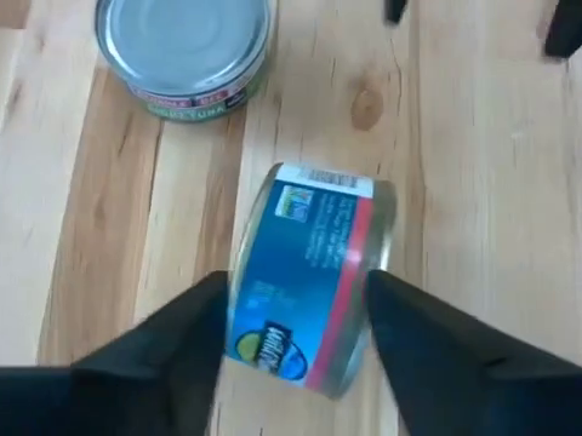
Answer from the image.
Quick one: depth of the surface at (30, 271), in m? 0.186
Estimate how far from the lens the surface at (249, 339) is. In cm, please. 11.9
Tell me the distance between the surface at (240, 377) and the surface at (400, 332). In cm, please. 12.1
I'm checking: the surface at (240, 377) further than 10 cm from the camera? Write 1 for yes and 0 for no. 1
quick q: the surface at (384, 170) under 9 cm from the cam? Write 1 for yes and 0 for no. 0
